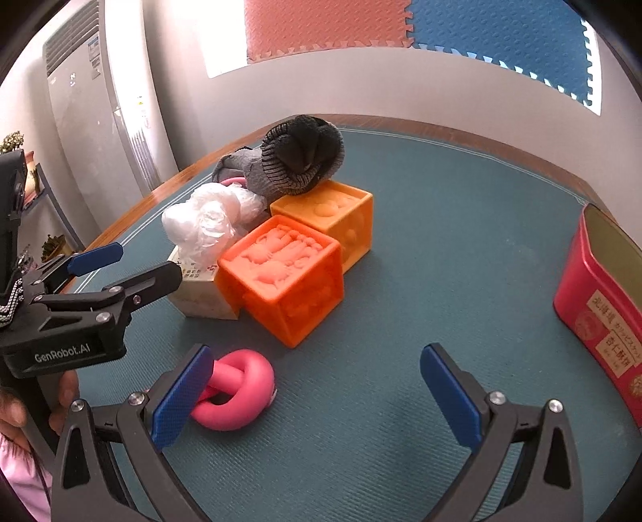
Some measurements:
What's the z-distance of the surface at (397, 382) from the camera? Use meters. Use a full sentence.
The distance between the lens and the surface at (397, 382) is 0.162m.

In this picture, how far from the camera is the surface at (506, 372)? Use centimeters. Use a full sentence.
The z-distance from the camera to the surface at (506, 372) is 14.9cm.

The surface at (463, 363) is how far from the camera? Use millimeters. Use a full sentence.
The surface at (463, 363) has a depth from the camera of 163mm.

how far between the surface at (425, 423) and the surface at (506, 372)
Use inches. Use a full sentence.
The direct distance between the surface at (425, 423) and the surface at (506, 372) works out to 3.4in.

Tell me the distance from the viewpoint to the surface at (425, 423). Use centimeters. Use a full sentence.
The camera sees the surface at (425, 423) at a depth of 13.9cm.

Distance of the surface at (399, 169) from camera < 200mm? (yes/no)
No.

